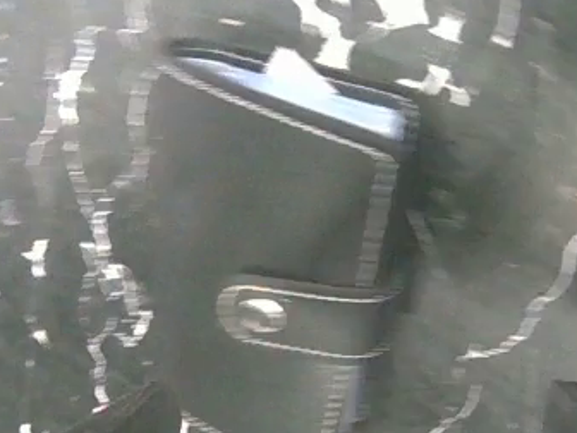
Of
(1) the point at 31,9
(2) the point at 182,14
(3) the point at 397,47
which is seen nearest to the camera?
(3) the point at 397,47

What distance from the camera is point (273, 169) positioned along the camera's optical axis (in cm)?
17.5

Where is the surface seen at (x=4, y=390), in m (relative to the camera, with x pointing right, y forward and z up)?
(-0.119, 0.322, -0.074)

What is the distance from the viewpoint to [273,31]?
0.656 feet

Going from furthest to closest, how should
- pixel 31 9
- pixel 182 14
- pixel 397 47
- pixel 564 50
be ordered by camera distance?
1. pixel 31 9
2. pixel 182 14
3. pixel 397 47
4. pixel 564 50

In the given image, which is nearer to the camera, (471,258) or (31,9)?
(471,258)

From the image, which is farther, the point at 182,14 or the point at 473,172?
the point at 182,14

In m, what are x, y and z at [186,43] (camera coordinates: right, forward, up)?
(-0.027, 0.216, 0.047)

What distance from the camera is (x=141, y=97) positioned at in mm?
231

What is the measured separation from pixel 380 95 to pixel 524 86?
3.7 cm

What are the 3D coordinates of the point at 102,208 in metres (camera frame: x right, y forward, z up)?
(-0.060, 0.255, 0.002)

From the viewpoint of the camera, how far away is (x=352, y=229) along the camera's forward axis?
0.564ft

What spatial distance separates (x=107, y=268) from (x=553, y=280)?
0.153m

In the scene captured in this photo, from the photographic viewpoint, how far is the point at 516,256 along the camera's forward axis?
18.1 cm

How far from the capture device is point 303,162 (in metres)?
0.170

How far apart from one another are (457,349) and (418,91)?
69 millimetres

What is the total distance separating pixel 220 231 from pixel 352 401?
56 millimetres

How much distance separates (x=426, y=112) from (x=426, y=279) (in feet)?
0.145

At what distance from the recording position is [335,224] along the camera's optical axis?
6.81 inches

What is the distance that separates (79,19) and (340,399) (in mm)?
136

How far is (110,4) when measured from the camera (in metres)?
0.227

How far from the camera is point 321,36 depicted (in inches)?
7.59
